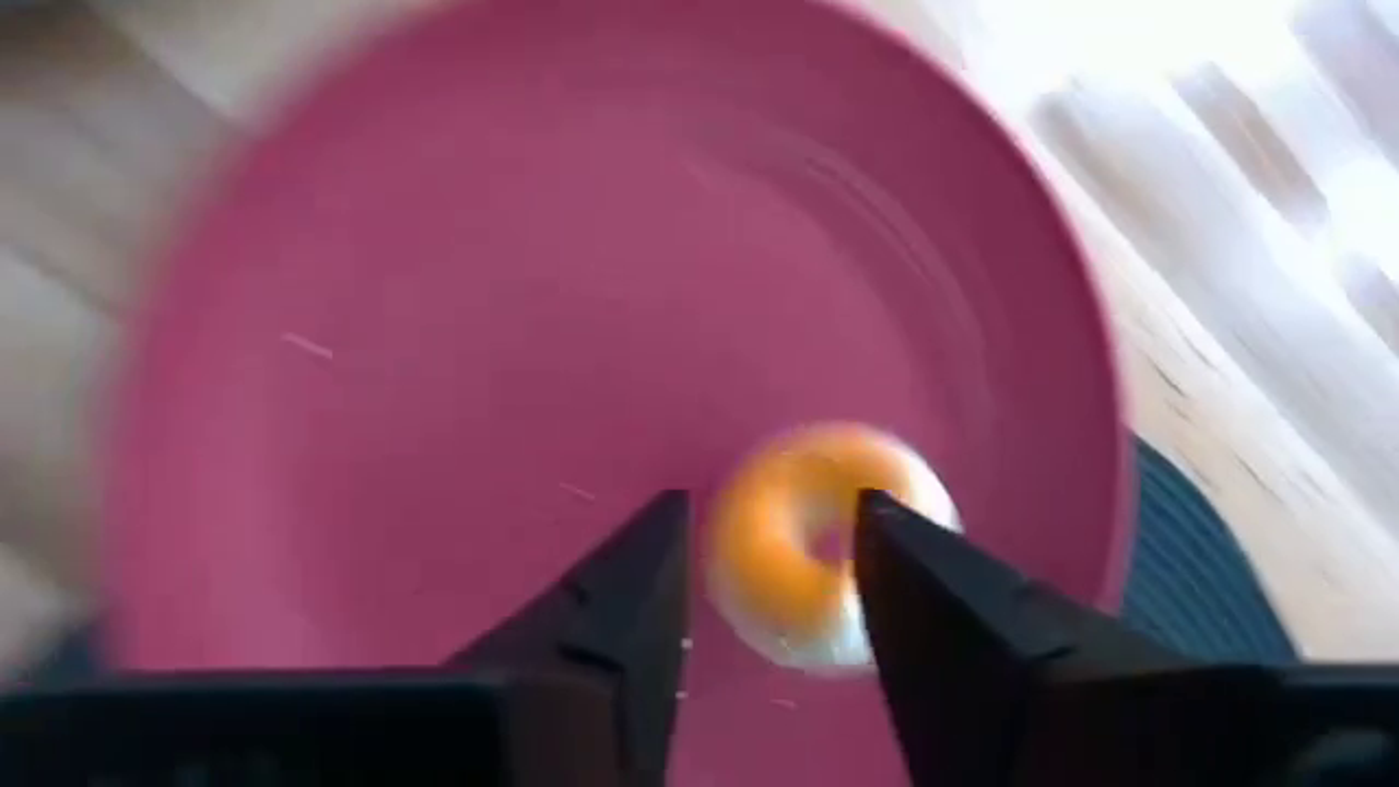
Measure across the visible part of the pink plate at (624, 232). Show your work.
Actual span ~ 18.9 cm
Edges: (131, 360), (1088, 277)
Apparent span = sqrt((1088 - 131)**2 + (360 - 277)**2) = 961 px
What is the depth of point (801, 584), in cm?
12.4
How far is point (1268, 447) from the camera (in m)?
0.22
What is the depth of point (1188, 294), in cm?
20.8
